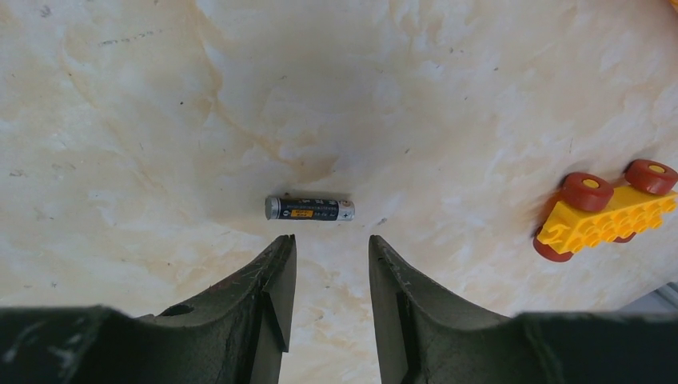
Who is nearer to the camera, the point at (291, 150) or the point at (177, 38)?
Answer:
the point at (177, 38)
Give the depth of the point at (312, 290) relative to the camera. Measure in mm. No need to be exact.
Answer:
208 millimeters
How far into the scene is the point at (584, 358), counting from the camera, in mm? No need to be exact.
Answer:
31 millimeters
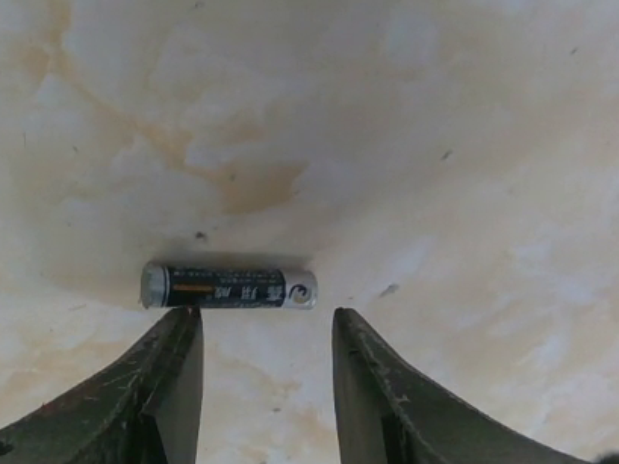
Who is nearer to the camera, the point at (419, 257) or the point at (150, 61)?
Answer:
the point at (150, 61)
Give the depth of the point at (168, 162) relative to the camera. Measure in mm. No need to be exact.
Answer:
134 millimeters
How far into the scene is the point at (475, 290), counting from the camera, in mm? No need to be exact.
Answer:
197 millimeters
